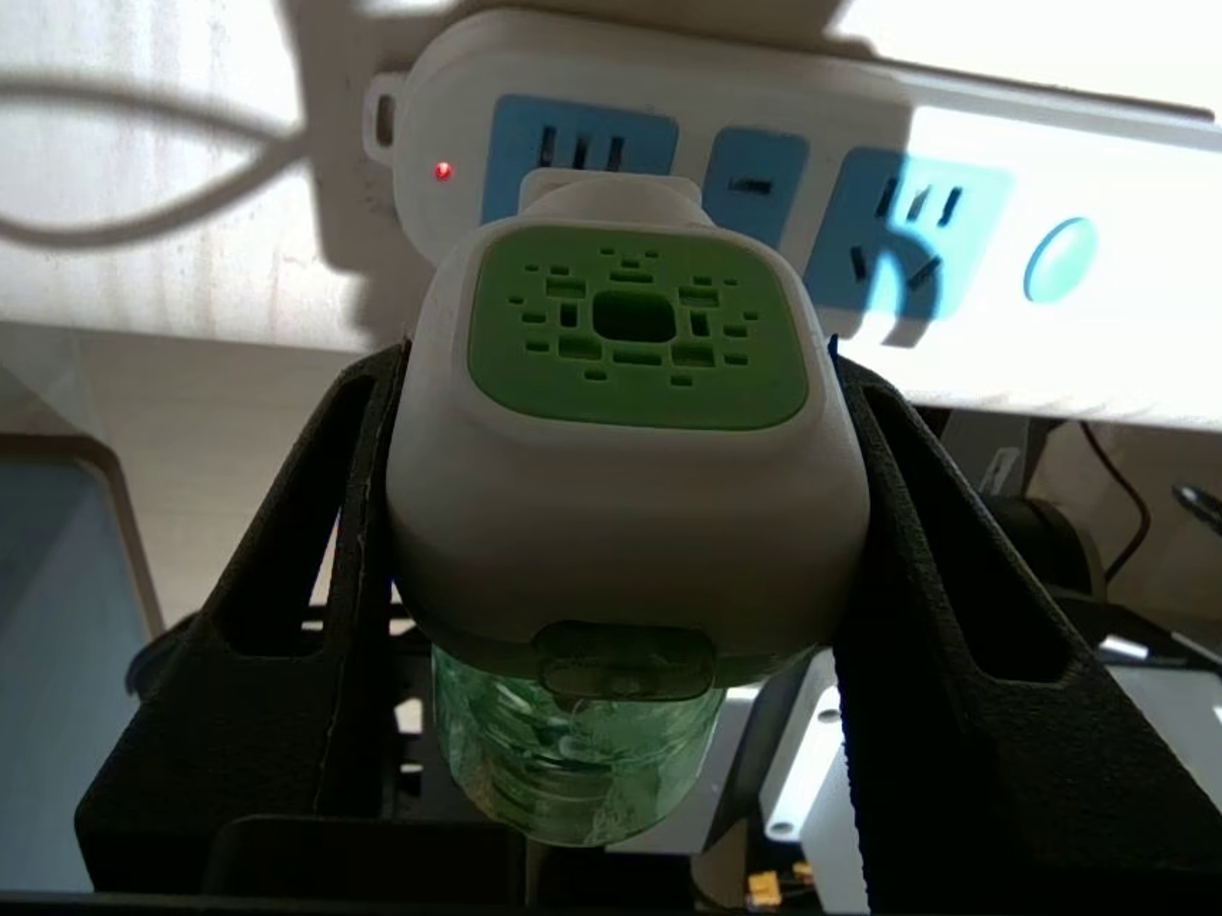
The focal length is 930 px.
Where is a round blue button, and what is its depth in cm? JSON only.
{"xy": [1065, 253], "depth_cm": 18.6}
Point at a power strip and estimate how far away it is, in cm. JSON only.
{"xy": [1015, 227], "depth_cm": 18.4}
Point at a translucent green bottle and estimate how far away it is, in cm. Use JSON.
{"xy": [576, 768], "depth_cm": 11.2}
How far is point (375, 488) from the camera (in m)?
0.095
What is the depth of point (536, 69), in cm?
17.2
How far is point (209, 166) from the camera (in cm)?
21.2
